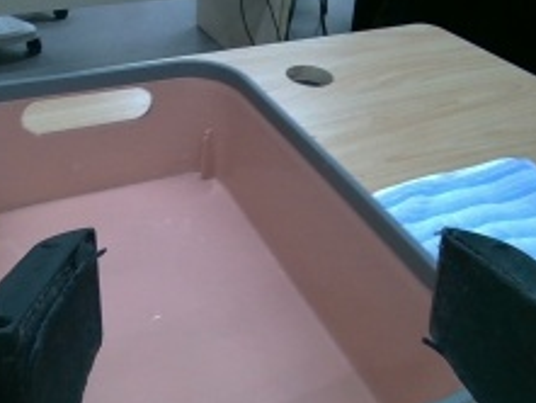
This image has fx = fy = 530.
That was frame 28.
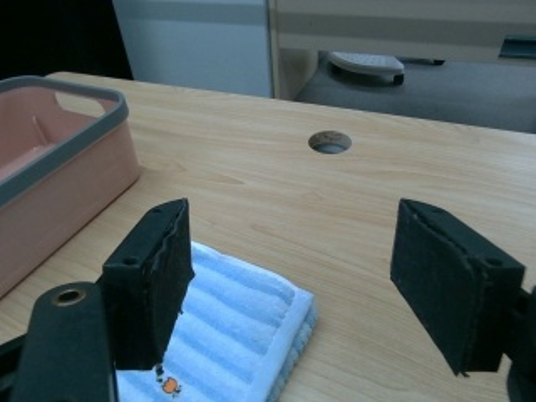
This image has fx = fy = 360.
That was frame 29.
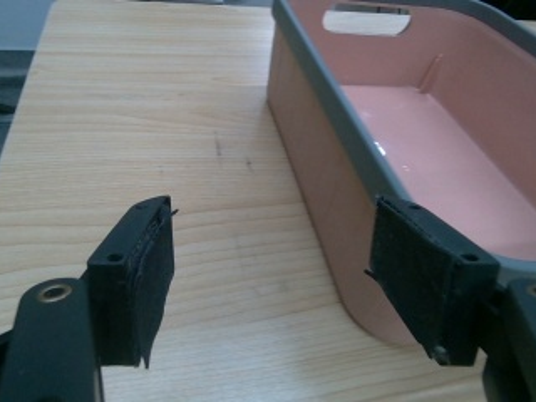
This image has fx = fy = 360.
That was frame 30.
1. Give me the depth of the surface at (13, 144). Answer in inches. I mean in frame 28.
12.4 inches
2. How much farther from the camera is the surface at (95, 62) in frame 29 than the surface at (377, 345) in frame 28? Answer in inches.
45.1 inches
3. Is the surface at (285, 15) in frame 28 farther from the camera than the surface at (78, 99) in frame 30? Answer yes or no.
yes
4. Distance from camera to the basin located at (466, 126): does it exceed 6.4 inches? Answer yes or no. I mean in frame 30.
yes
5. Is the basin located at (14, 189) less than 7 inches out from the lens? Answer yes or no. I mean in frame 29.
no
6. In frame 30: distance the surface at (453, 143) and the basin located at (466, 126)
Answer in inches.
1.1 inches
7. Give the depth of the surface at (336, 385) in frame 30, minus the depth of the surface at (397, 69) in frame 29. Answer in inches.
-61.2 inches
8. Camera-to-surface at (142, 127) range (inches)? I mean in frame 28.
13.9 inches
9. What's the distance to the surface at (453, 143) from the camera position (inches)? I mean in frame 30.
12.9 inches
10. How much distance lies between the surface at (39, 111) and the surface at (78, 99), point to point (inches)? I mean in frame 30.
1.2 inches
